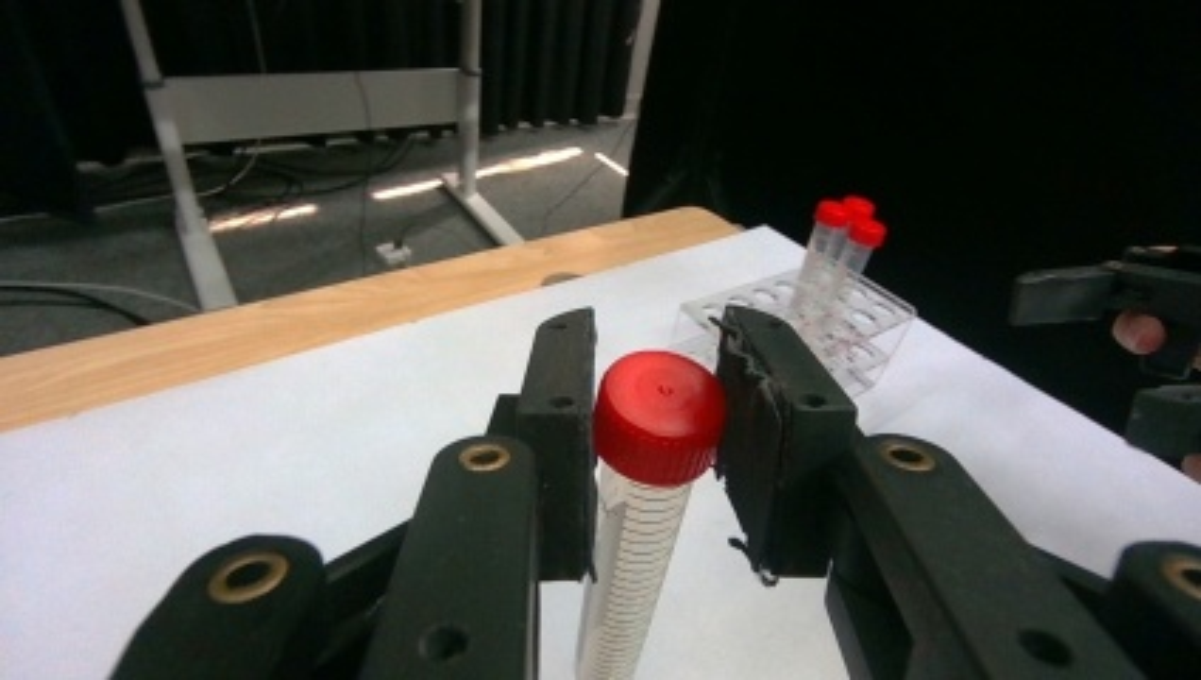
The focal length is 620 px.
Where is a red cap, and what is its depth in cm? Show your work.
Pixel: (661, 403)
Edge pixels: (659, 352), (659, 485)
Span in the image = 485 - 352 = 133 px
Real span: about 2.0 cm
Distance from the camera = focal length * real span / span in the image = 620 * 2.0 / 133 = 9.3 cm
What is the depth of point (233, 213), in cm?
167.9
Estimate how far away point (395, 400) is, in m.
0.385
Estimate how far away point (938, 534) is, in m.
0.057
